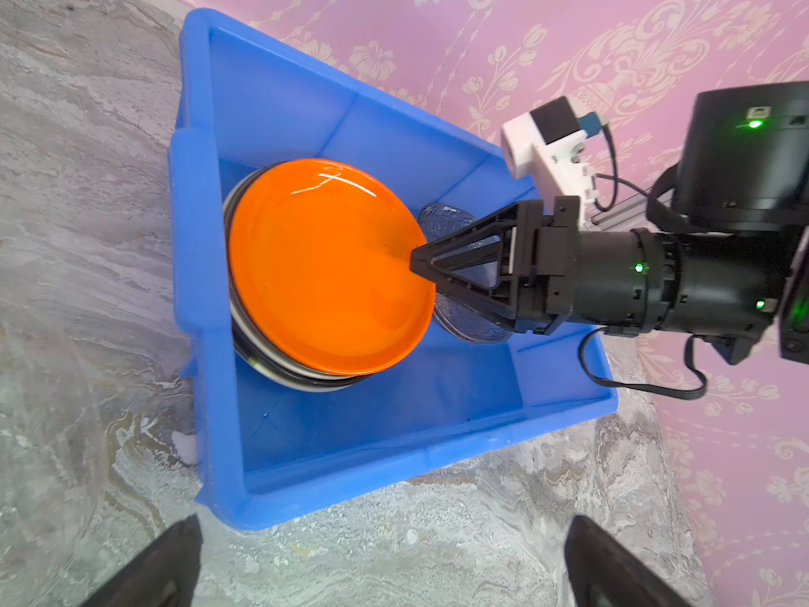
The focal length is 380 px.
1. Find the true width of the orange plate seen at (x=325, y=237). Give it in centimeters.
Roughly 14.9 cm.
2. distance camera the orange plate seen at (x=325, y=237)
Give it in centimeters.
Roughly 27.2 cm.
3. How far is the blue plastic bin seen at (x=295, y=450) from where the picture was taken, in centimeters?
Roughly 25.4 cm.
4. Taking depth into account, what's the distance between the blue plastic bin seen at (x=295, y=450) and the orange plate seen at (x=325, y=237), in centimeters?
Roughly 14.0 cm.
